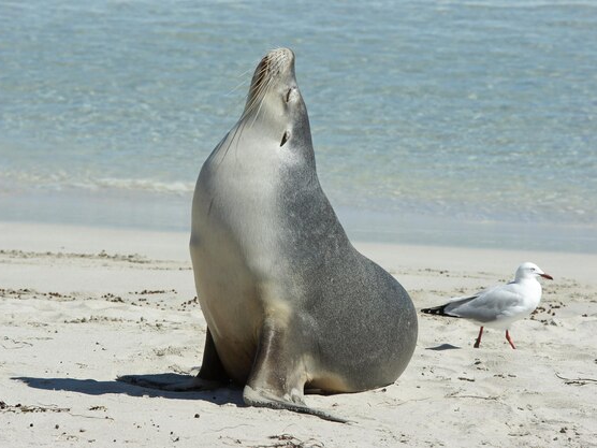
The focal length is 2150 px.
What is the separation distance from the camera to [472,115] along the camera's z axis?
40.0m

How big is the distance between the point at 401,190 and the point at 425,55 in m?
20.5

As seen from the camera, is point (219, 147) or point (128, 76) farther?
point (128, 76)

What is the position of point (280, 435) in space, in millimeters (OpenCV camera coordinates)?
(-71, 844, 8586)

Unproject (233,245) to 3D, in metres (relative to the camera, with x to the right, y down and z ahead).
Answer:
(-0.30, 0.10, 9.81)

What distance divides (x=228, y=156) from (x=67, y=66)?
121ft

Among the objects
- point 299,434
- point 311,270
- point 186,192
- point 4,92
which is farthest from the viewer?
point 4,92

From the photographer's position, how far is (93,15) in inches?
2245

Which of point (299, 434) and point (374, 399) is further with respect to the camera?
point (374, 399)

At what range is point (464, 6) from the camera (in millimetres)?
58922

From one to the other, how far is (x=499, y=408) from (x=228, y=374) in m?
1.35

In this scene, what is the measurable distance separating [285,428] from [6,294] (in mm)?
6931

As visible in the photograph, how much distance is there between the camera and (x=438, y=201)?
1100 inches

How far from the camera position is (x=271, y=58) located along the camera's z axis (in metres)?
10.7

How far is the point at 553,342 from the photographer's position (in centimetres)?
1428

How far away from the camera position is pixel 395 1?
60.6 meters

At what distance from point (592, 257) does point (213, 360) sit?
11.1 metres

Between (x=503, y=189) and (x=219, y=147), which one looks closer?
(x=219, y=147)

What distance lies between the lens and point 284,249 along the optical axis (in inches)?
396

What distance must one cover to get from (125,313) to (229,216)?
4.70 metres

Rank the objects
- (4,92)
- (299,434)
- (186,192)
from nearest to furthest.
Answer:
(299,434), (186,192), (4,92)

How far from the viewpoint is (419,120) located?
38836mm

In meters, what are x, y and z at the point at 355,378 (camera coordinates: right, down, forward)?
(0.29, 0.78, 10.89)
